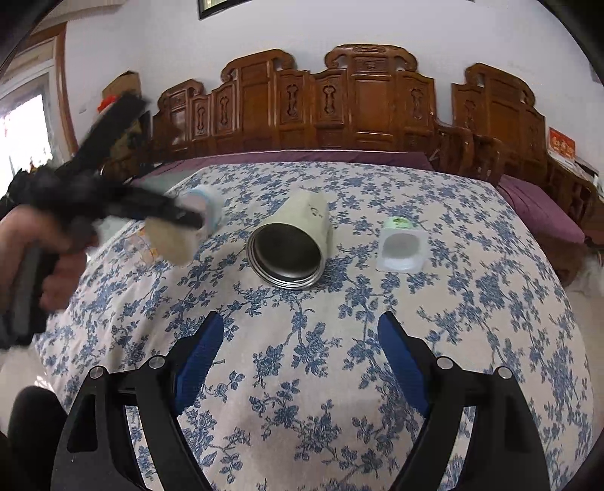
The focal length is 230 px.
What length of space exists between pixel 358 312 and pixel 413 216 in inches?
9.59

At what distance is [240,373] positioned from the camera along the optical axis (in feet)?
0.663

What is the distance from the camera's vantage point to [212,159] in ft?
4.377

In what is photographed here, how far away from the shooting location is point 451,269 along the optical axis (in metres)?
0.279

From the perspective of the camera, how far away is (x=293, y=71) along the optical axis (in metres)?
1.059

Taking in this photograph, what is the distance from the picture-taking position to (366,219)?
0.393 metres

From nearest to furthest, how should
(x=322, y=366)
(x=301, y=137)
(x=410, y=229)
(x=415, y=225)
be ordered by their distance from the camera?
(x=322, y=366), (x=410, y=229), (x=415, y=225), (x=301, y=137)

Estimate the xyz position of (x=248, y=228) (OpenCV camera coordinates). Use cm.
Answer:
(-9.3, -4.6, 40.5)

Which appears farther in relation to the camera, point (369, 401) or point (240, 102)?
point (240, 102)

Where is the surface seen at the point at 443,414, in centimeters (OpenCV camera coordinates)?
(4.4, 4.9, 4.8)

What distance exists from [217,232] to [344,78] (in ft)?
3.853

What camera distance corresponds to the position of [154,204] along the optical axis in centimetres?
14.5

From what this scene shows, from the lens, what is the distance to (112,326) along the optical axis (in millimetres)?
246

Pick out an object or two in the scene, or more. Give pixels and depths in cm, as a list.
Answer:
- cream metal mug [291,242]: 29.6 cm
- small green-lidded yogurt cup [402,246]: 27.1 cm
- blue-flowered tablecloth [302,378]: 19.6 cm

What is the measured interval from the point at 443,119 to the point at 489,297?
1.235 meters

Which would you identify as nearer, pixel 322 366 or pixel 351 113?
pixel 322 366

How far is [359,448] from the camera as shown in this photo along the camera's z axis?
13.6 cm

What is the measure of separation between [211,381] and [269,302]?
116 mm
